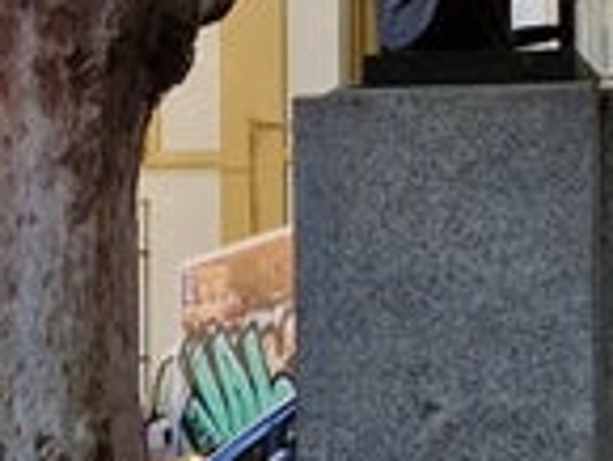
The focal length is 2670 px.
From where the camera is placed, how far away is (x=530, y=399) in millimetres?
6934

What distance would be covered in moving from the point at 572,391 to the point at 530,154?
63cm

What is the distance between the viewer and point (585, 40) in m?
26.9

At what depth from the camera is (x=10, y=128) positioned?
12.9m

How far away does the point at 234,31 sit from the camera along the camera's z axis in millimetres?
27895

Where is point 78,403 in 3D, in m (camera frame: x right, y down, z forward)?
(-1.08, 0.82, 12.62)

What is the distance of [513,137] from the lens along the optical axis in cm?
700

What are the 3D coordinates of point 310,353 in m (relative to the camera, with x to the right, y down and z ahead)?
(0.01, 0.33, 7.09)

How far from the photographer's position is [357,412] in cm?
704

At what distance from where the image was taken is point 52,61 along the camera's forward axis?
12.8 metres

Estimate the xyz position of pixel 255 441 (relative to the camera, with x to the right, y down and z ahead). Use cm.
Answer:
(-30, 123, 1545)

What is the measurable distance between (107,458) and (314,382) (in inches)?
224

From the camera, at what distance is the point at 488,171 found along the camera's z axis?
23.0 feet

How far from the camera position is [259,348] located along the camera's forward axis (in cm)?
2011
